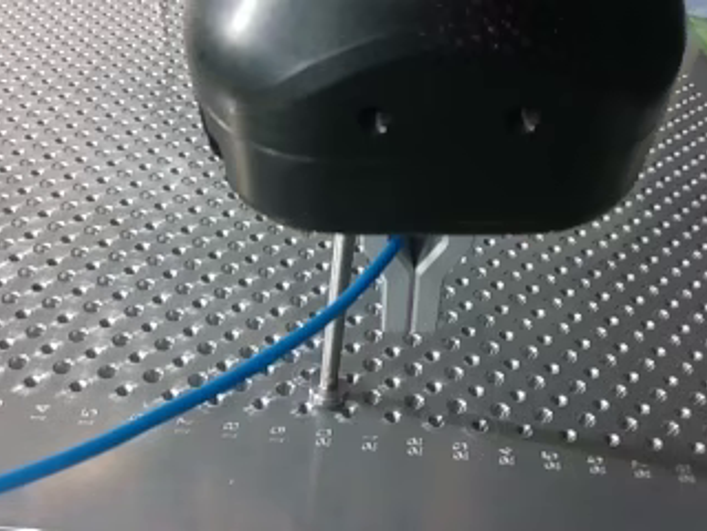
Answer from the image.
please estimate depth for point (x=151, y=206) 0.402 metres
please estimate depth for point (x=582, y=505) 0.274 metres
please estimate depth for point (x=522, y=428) 0.303 metres
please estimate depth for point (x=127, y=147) 0.449 metres
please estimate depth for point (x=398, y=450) 0.286 metres
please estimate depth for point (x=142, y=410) 0.290 metres
